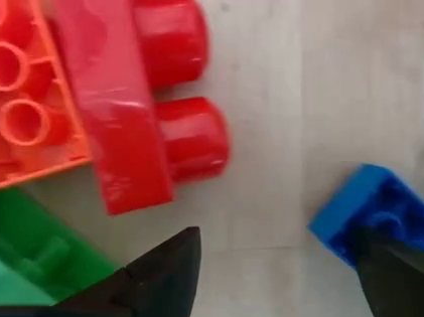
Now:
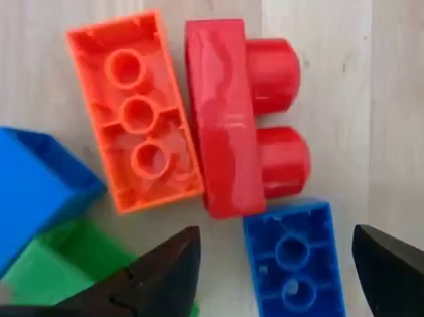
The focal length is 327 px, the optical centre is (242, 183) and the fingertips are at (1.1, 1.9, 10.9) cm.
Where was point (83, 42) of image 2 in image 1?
out of view
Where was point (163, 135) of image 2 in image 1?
[40, 91]
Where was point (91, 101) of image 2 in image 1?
out of view
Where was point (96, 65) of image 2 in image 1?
out of view
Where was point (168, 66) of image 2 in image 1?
[34, 7]
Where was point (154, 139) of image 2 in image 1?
[28, 96]
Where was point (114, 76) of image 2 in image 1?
out of view
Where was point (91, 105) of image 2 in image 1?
out of view
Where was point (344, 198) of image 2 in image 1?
[276, 168]
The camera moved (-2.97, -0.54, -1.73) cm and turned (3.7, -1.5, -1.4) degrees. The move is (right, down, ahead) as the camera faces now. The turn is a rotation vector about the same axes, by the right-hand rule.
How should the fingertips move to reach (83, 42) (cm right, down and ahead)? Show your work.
Match in image 1: out of view, so can't triangulate
Estimated depth: about 11.2 cm
Right of the camera = (x - centre x) * depth / focal length = (83 - 242) * 11.2 / 327 = -5.4 cm
Down from the camera = (y - centre y) * depth / focal length = (42 - 183) * 11.2 / 327 = -4.8 cm
Offset = (right, down, depth) - fingertips = (-5.4, -4.8, 11.2) - (1.1, 1.9, 10.9) = (-6.5, -6.7, 0.3) cm
Is that point where the fingertips would close? no
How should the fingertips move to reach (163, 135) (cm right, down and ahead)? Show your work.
Match in image 1: (40, 91)
Lens distortion: small
Corrected for the turn = (40, 91) rotated by (-3.7, 1.5, 1.4) degrees = (57, 110)
Shift in x = 57 - 163 = -106 px
Pixels from centre = 57 - 242 = -185 px
Depth = (focal length * move right - pixels from centre * move ahead) / shift = (327 * (-2.97) - (-185) * (-1.73)) / (-106) = (-971.19 - 320.05) / (-106) = -1291.24 / (-106) = 12.2 cm
Right of the camera = (x - centre x) * depth / focal length = (163 - 242) * 12.2 / 327 = -2.9 cm
Down from the camera = (y - centre y) * depth / focal length = (135 - 183) * 12.2 / 327 = -1.8 cm
Offset = (right, down, depth) - fingertips = (-2.9, -1.8, 12.2) - (1.1, 1.9, 10.9) = (-4.0, -3.7, 1.3) cm
Is that point where the fingertips would close? no
